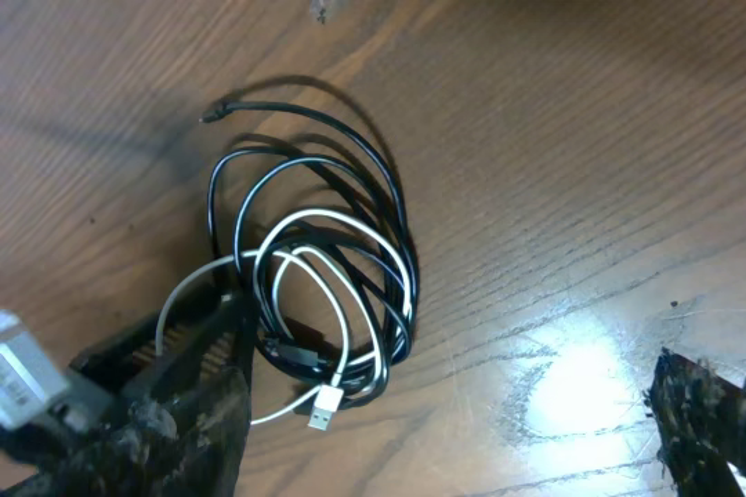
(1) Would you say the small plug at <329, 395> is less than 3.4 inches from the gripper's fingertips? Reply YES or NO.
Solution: NO.
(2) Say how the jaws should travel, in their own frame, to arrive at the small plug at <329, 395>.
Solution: 2.8 inches left, 5.3 inches down, 5.8 inches forward.
